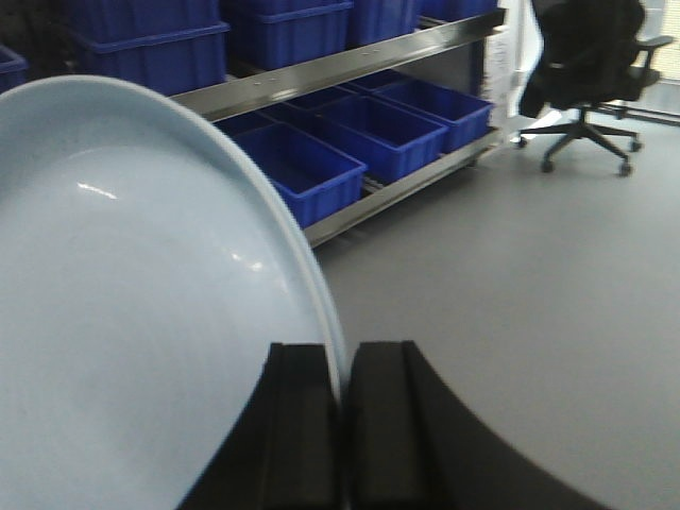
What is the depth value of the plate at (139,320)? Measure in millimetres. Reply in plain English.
From the viewpoint of this photo, the plate at (139,320) is 170 mm away.

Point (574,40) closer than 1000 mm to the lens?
No.

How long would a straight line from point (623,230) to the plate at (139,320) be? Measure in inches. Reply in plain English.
The vector from point (623,230) to the plate at (139,320) has a length of 92.9 in.

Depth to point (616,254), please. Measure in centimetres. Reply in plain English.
Relative to the camera, point (616,254) sits at a depth of 203.1 cm.

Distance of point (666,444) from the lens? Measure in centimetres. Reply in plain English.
From the lens, point (666,444) is about 129.0 cm away.

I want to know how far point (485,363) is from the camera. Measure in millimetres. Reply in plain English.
Point (485,363) is at a depth of 1569 mm.

